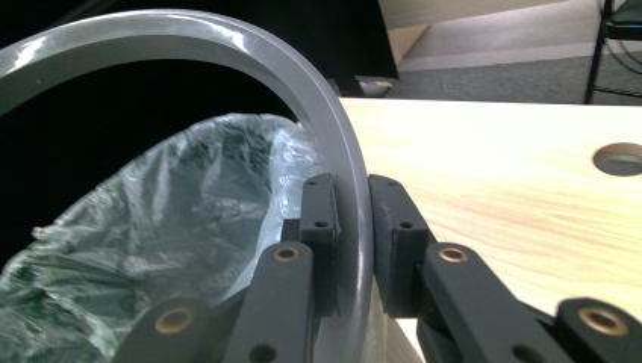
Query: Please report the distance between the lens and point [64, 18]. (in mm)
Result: 1020 millimetres.
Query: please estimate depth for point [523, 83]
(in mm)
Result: 1418 millimetres.
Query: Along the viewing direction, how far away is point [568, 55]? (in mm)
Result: 1402 millimetres.
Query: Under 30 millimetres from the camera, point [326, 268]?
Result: Nope.
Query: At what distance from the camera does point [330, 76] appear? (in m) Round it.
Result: 1.85 metres.
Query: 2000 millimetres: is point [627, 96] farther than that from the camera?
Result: Nope.
